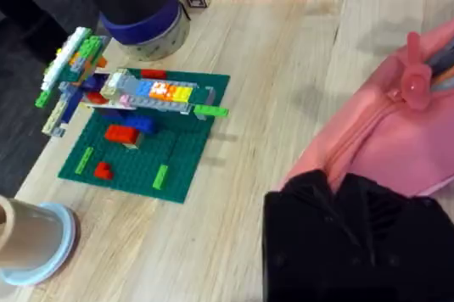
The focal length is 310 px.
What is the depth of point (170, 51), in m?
0.402
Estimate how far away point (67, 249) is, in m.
0.291
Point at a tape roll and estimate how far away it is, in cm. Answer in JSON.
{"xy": [144, 24], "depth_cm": 36.9}
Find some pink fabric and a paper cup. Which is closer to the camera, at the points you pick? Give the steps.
Pink fabric: pixel (411, 153), depth ≈ 21.6 cm
Paper cup: pixel (25, 246), depth ≈ 26.2 cm
Compare the depths: 21.6 < 26.2
Closer to the camera: pink fabric
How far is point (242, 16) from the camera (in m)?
0.411
